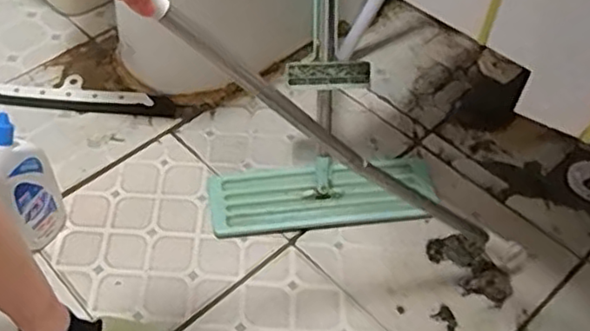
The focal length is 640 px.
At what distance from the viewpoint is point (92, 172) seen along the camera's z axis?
1.004m

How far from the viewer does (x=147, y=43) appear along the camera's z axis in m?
1.064

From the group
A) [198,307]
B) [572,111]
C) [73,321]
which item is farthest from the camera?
[198,307]

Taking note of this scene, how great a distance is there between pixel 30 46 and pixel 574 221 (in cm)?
99.0

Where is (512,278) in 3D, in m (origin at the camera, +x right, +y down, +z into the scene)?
(0.296, 0.156, 0.935)

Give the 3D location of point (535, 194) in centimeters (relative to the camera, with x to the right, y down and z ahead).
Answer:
(35.8, 4.3, 102.7)

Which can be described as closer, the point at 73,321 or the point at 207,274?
the point at 73,321

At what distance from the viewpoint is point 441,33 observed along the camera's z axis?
1.247 m

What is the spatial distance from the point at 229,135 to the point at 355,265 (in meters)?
0.305

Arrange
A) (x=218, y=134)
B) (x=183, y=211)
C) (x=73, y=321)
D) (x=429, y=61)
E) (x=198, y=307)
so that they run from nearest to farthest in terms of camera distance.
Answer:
(x=73, y=321) → (x=198, y=307) → (x=183, y=211) → (x=218, y=134) → (x=429, y=61)

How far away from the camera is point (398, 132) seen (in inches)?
43.56

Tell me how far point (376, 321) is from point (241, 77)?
44.8 cm

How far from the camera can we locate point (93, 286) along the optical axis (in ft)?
2.862

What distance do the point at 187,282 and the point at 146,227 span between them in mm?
114

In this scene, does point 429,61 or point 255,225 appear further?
point 429,61

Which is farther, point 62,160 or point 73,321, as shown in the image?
point 62,160

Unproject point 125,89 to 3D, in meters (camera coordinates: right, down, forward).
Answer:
(-0.302, -0.135, 1.112)

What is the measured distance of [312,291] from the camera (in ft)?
2.964

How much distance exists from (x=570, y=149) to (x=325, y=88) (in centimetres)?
41.1

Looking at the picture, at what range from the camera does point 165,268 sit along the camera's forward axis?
90.5 cm

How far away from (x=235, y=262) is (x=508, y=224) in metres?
0.407

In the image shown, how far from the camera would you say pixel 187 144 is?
41.43 inches

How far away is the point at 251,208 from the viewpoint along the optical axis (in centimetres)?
96.4
